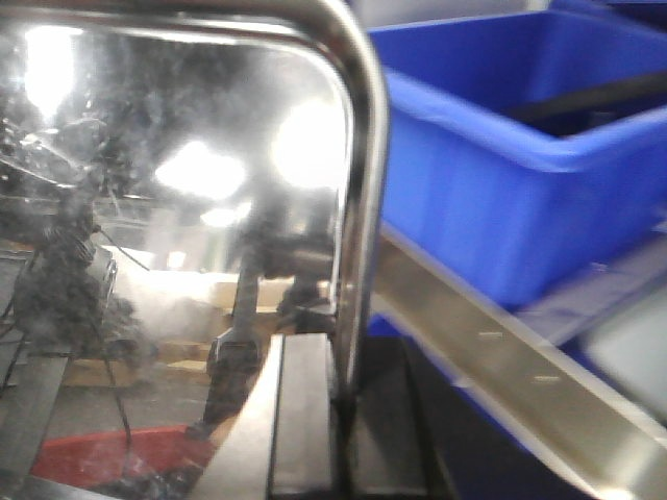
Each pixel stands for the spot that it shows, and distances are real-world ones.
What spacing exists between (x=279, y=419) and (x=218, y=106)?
0.266 feet

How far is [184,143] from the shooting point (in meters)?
0.136

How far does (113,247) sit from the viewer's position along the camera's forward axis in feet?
0.479

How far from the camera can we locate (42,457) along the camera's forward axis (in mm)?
156

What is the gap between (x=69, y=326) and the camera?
0.490 feet

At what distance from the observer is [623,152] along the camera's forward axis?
356mm

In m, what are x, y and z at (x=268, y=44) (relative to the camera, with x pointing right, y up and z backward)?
(-0.016, 0.047, -0.127)

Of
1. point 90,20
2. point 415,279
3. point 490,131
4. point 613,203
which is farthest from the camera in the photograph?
point 415,279

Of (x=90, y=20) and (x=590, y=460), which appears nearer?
(x=90, y=20)

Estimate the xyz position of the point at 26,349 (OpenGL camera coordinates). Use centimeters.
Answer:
(-8.9, -3.3, -15.0)

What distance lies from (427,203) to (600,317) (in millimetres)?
171

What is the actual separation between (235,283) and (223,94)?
5.0 cm

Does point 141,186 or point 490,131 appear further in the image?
point 490,131

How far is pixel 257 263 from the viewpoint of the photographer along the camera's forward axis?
0.455 feet

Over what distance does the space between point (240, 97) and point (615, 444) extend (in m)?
0.371

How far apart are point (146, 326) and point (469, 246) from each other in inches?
12.95

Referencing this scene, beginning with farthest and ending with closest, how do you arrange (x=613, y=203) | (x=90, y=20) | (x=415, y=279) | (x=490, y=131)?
1. (x=415, y=279)
2. (x=613, y=203)
3. (x=490, y=131)
4. (x=90, y=20)

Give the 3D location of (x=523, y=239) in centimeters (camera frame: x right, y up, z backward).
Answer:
(14.2, -0.4, -38.8)

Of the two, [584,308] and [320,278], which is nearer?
[320,278]

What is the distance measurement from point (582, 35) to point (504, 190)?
0.485 metres

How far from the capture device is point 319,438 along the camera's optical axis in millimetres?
82

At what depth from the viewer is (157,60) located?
13.2 cm

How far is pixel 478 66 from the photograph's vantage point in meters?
0.754
